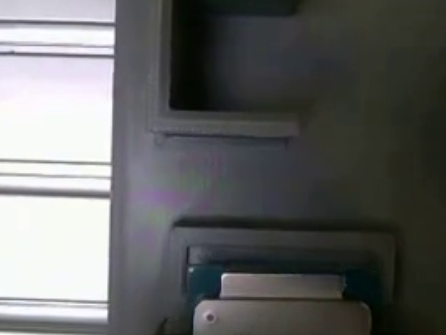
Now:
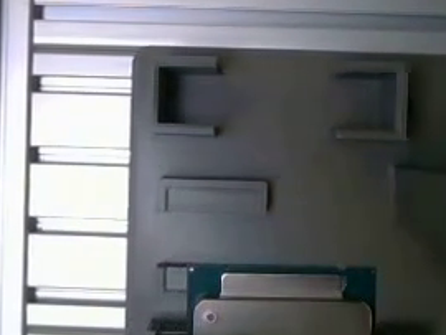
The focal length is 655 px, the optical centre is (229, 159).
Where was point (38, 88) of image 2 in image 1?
out of view
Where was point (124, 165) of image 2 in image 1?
[102, 194]
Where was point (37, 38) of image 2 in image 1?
out of view
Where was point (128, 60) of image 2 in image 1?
out of view
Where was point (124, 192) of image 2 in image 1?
[103, 245]
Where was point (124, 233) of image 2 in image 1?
[104, 324]
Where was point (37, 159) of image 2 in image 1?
out of view
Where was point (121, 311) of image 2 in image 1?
out of view
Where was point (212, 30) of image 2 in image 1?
out of view
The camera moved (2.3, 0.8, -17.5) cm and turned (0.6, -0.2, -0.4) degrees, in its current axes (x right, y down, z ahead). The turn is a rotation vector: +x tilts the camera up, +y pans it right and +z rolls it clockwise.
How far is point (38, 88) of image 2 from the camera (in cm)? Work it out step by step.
Match in image 1: out of view, so can't triangulate
Depth ≈ 36.5 cm
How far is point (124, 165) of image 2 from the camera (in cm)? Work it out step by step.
Match in image 1: (102, 194)
Lens distortion: small
Corrected for the turn = (102, 194) rotated by (-0.6, 0.2, 0.4) degrees = (104, 200)
Disparity in y = 200 - 165 = 35 px
Pixels from centre = 200 - 159 = 41 px
Depth = (focal length × move down - pixels from centre × move ahead) / disparity = (655 × 0.8 - 41 × (-17.5)) / 35 = (524 - (-717.5)) / 35 = 1241.5 / 35 = 35.5 cm
